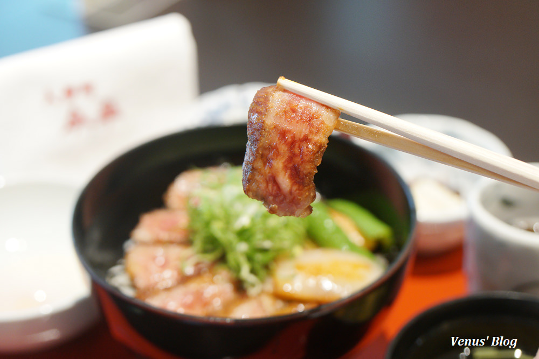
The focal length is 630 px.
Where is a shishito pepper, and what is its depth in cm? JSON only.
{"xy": [330, 231], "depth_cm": 31.7}
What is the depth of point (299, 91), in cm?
21.1
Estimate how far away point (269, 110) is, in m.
0.216
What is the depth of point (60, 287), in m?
0.335
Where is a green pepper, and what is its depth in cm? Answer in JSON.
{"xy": [365, 222], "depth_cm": 32.5}
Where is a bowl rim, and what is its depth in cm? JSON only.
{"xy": [263, 319], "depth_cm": 23.7}
